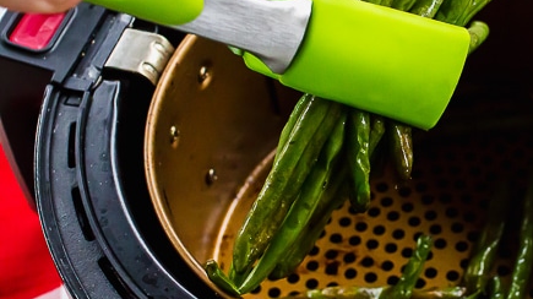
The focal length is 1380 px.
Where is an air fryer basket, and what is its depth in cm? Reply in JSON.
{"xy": [522, 70], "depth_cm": 53.8}
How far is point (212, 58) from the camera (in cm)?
48.4
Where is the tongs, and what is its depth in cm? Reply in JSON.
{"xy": [292, 32], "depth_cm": 39.2}
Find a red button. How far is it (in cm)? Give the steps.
Position in the image: (36, 30)
Edge pixels: (10, 42), (65, 17)
Size in pixels = sqrt((65 - 10)^2 + (42 - 17)^2) = 60 px
Actual size: about 2.0 cm
Depth = focal length * actual size / size in pixels = 1380 * 2.0 / 60 = 46.0 cm
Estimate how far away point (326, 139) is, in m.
0.422
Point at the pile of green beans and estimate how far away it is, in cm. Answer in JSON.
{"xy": [352, 134], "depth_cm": 42.1}
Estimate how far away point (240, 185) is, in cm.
51.9
